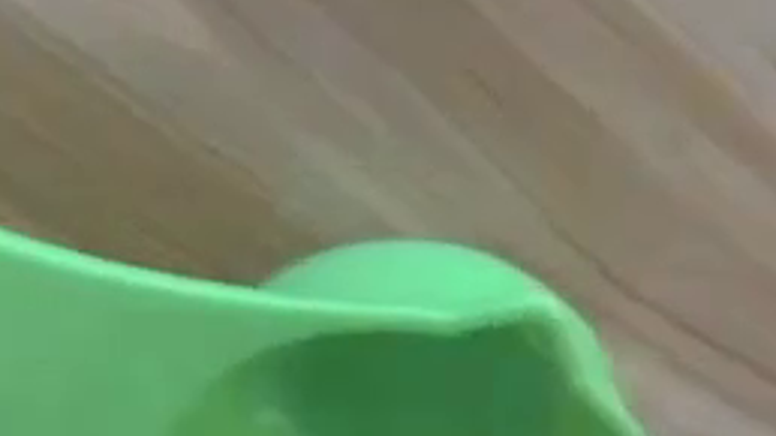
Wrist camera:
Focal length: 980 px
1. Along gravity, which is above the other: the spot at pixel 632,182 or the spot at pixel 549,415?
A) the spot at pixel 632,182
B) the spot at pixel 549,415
B) the spot at pixel 549,415
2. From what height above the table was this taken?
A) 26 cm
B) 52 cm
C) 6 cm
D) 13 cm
D) 13 cm
